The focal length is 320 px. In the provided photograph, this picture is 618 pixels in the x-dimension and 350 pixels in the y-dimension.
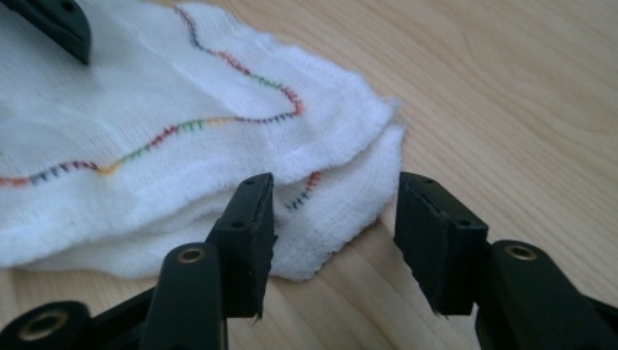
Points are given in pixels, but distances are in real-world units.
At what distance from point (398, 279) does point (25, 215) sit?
0.105 m

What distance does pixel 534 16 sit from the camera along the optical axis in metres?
0.165

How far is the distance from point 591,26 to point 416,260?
172 millimetres

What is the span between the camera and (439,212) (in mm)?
71

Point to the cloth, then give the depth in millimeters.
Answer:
(219, 146), 89 millimeters

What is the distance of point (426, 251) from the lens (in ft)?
0.245

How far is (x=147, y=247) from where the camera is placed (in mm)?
86

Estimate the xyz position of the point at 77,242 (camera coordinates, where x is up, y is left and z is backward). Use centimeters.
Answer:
(-1.6, 5.6, -7.6)

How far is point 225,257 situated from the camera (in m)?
0.065

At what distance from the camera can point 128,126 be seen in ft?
0.302

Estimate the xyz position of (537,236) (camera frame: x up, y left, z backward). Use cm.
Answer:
(-2.2, -8.2, -11.2)

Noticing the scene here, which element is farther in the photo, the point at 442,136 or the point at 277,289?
the point at 442,136

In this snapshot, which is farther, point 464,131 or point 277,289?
point 464,131

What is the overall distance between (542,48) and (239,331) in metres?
0.185

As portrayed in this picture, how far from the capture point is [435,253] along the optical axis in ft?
0.233

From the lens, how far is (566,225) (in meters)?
0.114

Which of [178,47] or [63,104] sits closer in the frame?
[63,104]
